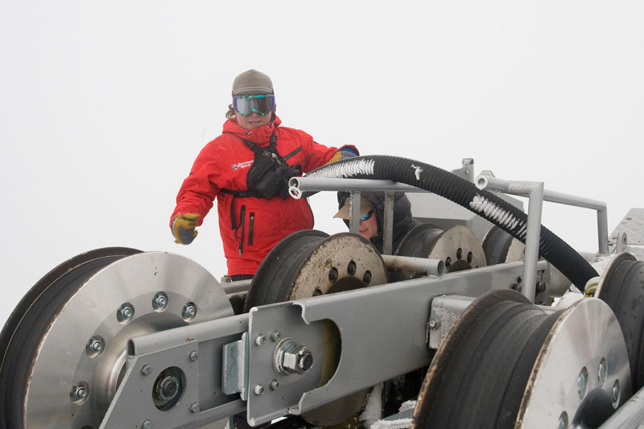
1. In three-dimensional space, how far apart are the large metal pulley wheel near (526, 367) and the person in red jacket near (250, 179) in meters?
1.87m.
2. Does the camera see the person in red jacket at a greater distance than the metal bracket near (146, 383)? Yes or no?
Yes.
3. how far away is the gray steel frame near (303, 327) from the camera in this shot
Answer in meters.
2.28m.
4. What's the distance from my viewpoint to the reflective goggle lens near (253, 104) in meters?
3.70m.
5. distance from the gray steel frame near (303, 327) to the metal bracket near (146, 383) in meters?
0.45m.
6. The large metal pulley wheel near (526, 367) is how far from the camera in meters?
2.00m.
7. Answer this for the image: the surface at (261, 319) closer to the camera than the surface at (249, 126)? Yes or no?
Yes.
